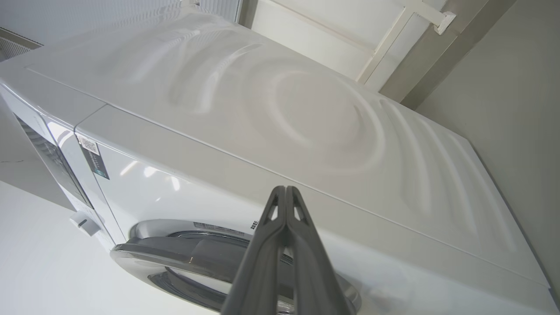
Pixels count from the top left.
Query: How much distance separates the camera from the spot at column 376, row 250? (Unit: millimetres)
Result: 240 millimetres
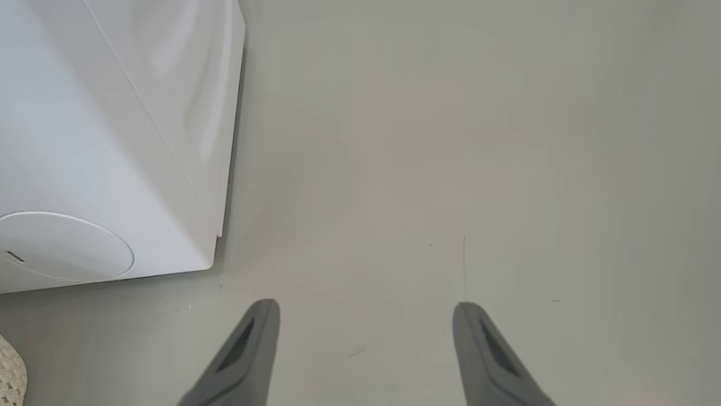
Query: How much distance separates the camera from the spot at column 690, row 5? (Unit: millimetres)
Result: 569 millimetres
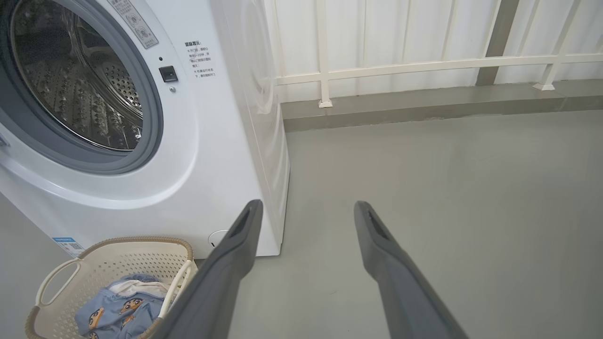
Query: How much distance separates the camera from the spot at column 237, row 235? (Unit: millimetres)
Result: 78 millimetres
